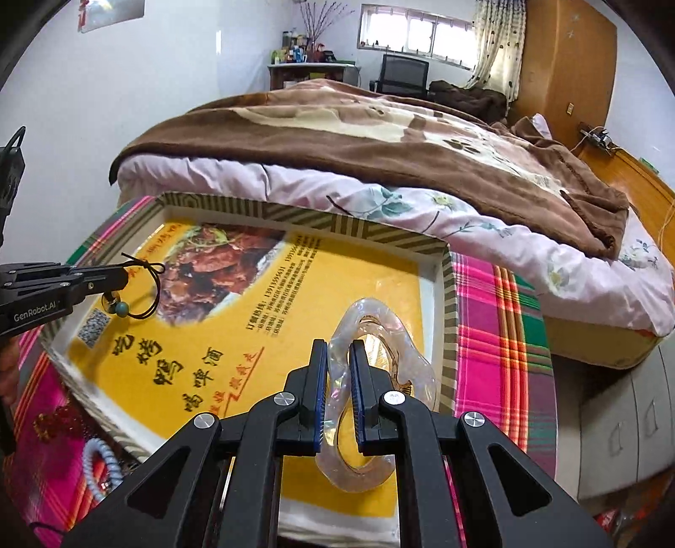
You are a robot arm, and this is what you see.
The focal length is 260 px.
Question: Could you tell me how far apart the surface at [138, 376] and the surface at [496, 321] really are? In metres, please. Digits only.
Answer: 0.298

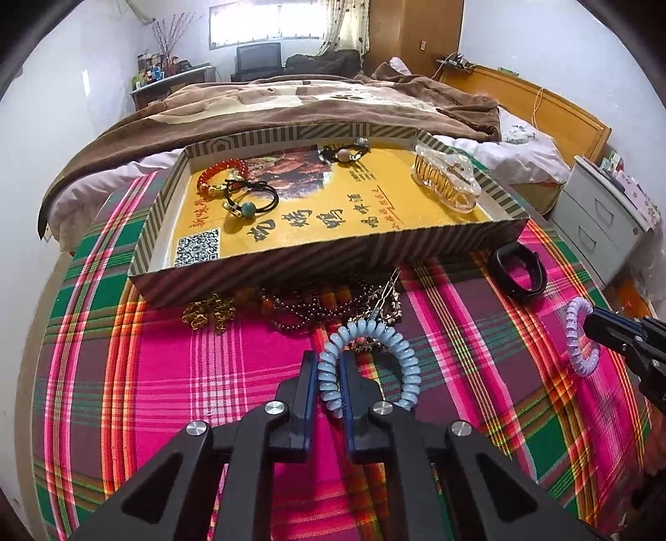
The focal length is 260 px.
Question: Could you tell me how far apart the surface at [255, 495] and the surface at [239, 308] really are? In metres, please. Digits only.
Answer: 0.119

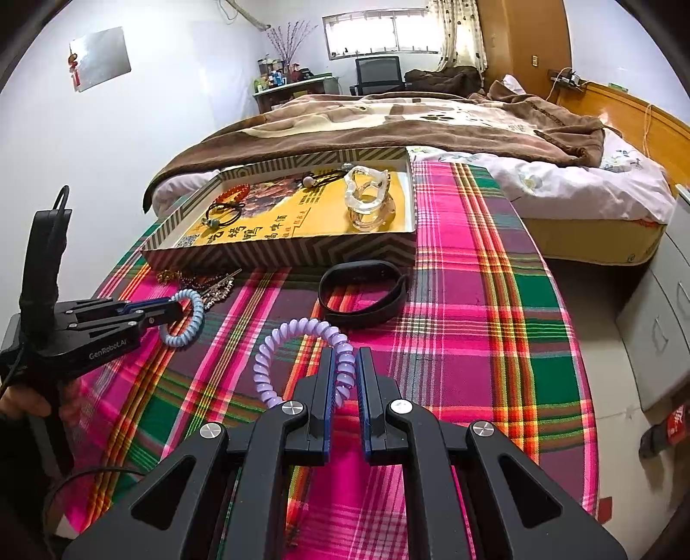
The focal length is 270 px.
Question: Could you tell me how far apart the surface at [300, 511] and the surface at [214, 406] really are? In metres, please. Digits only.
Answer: 0.090

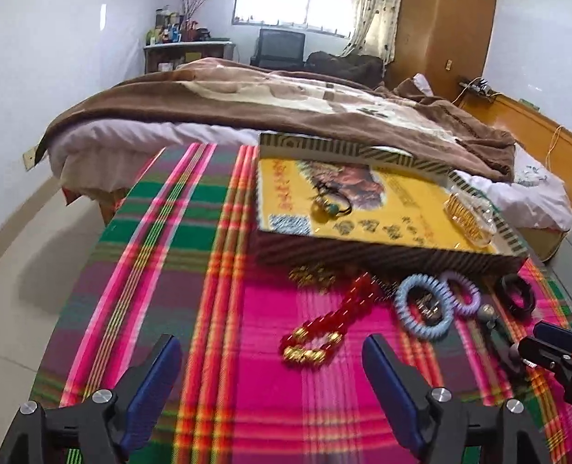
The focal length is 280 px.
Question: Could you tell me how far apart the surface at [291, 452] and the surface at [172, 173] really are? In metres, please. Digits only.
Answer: 0.319

